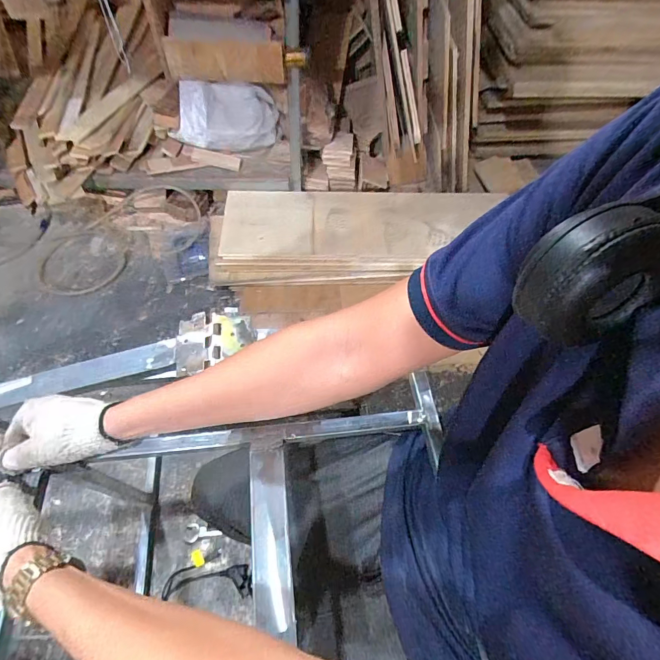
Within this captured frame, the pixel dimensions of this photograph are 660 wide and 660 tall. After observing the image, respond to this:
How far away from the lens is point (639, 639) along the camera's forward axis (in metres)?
0.159

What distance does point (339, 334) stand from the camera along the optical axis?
13.79 inches

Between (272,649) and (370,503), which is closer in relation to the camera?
(272,649)

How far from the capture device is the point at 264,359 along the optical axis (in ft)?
1.203

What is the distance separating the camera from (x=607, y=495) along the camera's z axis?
16.8 centimetres

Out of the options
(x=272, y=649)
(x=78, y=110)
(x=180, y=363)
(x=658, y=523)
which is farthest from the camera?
(x=78, y=110)

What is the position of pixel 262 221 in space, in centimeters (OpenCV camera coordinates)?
(-17.6, -28.4, 98.5)

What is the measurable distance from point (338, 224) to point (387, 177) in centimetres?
27.0

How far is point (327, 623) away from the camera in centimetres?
46.0

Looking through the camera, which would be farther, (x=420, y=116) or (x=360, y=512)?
(x=420, y=116)

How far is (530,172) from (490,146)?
0.160 m

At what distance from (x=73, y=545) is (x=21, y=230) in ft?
2.797

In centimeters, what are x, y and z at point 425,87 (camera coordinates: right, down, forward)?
(24.8, -62.9, 99.5)

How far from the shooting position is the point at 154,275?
3.260ft

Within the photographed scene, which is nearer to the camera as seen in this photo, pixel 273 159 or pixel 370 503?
pixel 370 503

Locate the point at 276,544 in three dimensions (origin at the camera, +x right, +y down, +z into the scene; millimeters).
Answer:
(-54, 214, 371)

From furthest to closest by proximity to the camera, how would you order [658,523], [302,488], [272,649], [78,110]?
[78,110], [302,488], [272,649], [658,523]

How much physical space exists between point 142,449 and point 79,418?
0.236 ft

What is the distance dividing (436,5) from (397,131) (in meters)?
0.273

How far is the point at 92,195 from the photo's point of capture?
1067 mm

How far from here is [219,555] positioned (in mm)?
667

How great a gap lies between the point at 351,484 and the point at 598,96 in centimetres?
115.8

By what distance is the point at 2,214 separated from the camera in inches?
41.03
